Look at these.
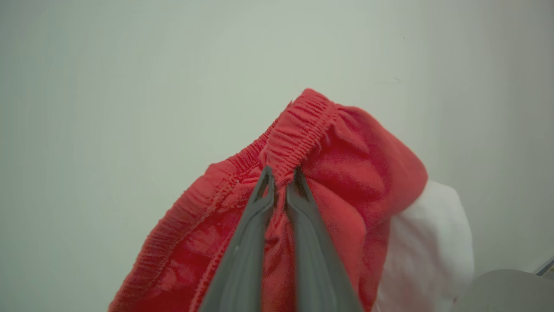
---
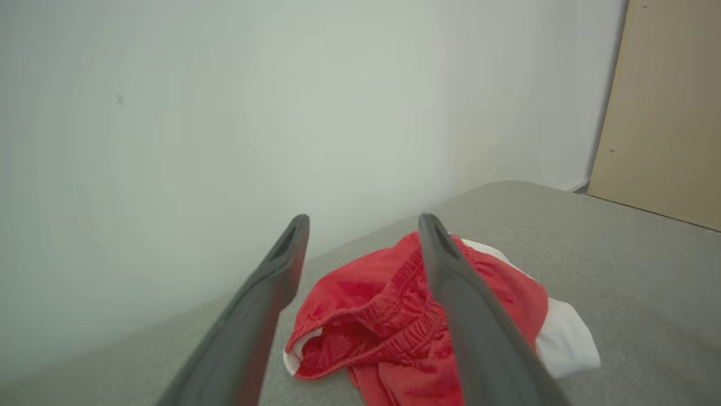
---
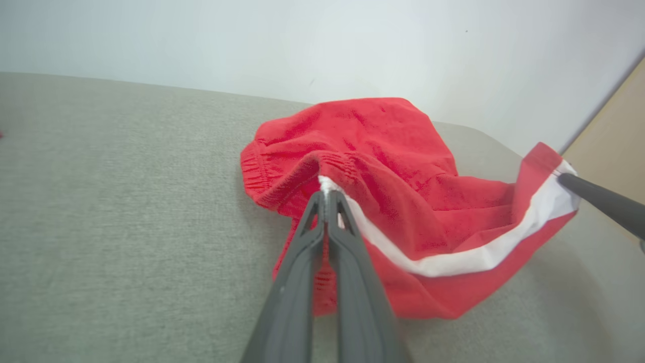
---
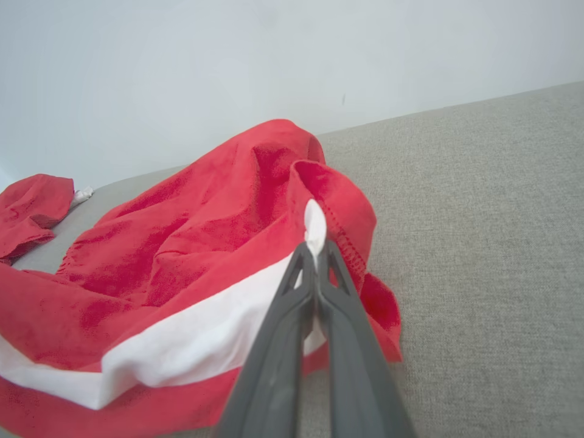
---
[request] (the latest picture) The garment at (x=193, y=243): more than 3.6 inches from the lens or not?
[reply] yes
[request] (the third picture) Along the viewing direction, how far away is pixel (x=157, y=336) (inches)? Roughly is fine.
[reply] Somewhere near 5 inches.
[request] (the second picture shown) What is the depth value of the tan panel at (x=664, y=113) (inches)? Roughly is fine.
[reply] It's roughly 37 inches from the lens.
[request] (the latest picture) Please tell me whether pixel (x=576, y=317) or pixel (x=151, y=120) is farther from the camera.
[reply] pixel (x=151, y=120)
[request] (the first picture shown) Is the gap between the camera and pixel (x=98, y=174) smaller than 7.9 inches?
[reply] no
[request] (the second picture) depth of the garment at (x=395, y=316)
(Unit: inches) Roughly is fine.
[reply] 8 inches.
